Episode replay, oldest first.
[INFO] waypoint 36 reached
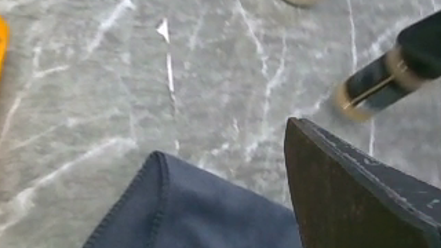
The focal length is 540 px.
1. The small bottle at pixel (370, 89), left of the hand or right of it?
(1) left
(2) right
(2)
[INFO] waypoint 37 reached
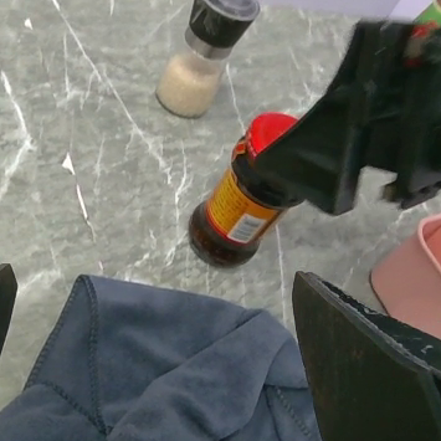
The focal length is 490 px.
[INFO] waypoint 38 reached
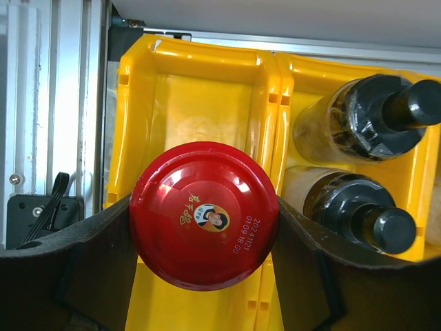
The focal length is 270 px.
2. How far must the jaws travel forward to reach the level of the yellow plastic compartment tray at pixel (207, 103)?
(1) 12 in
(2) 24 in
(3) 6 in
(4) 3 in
(3)
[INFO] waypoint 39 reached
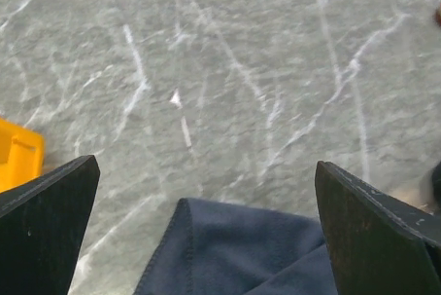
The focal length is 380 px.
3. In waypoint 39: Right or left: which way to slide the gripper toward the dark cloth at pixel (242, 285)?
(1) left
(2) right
(2)
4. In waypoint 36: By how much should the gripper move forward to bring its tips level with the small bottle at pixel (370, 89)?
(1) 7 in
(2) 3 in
(1)
